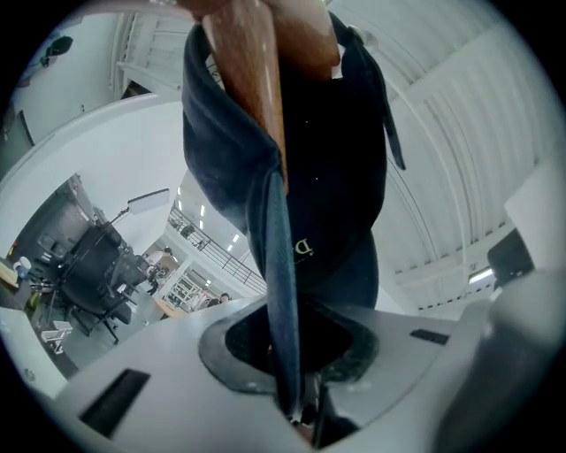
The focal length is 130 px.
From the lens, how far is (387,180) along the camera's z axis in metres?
1.067
